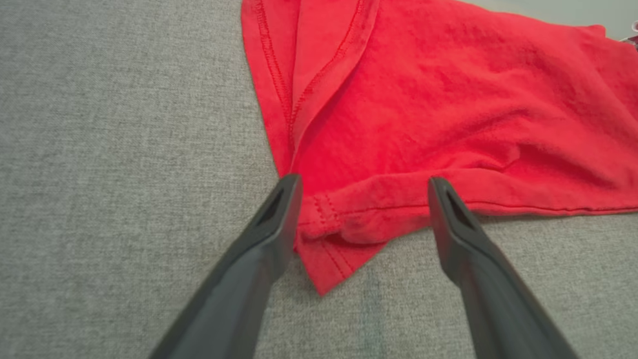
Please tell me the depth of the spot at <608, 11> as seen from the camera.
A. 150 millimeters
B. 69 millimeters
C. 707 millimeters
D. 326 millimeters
C
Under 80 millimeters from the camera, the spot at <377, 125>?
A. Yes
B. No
B
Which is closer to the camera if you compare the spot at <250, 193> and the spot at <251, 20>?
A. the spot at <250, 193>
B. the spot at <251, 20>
A
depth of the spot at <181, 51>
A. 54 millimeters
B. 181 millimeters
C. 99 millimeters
B
